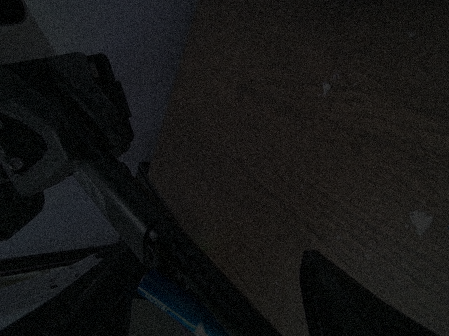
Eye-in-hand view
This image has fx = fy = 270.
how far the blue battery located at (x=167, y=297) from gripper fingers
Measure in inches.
1.0

